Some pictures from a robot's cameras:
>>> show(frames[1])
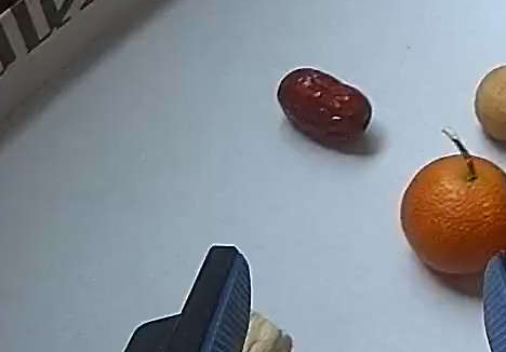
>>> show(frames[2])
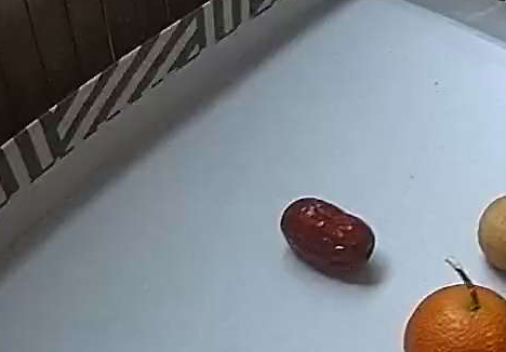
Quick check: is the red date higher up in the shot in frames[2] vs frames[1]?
No.
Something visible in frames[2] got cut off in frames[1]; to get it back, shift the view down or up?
Up.
